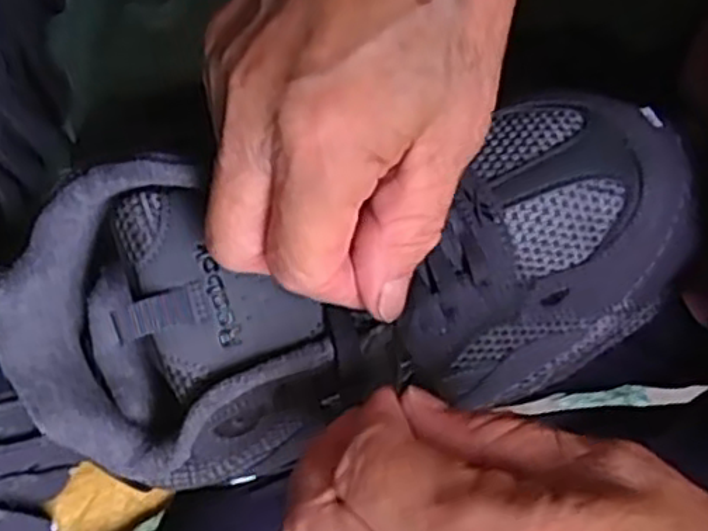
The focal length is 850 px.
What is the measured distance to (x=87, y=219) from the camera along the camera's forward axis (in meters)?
0.313

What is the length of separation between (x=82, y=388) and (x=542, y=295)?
0.168 m

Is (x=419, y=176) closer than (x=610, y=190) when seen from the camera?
Yes

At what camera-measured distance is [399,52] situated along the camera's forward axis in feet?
0.695

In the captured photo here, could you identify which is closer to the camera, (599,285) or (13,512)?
(599,285)

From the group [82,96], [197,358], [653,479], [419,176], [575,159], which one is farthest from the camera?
[82,96]

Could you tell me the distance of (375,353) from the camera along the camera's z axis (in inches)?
10.93

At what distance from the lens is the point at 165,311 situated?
267 millimetres

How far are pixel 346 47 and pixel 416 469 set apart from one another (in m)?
0.104

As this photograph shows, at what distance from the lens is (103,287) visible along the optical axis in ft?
1.058

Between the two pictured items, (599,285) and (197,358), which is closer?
(197,358)

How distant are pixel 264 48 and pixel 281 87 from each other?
0.015 m

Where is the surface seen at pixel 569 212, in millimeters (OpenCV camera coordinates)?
(76, -19, 300)

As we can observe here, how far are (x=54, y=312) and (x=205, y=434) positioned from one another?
3.08 inches

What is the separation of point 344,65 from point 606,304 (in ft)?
0.530

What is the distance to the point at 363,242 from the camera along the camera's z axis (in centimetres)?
24.3

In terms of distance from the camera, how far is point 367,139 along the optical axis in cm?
21.1

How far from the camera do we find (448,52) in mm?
217

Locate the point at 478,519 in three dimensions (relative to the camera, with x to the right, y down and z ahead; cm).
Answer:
(2.7, 5.4, 18.4)

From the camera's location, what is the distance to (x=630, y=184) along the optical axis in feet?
0.984

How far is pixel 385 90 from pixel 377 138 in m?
0.012

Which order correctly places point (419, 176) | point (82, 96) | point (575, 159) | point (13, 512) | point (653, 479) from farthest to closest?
point (82, 96) → point (13, 512) → point (575, 159) → point (419, 176) → point (653, 479)

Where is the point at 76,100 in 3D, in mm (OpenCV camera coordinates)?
(-281, -167, 856)
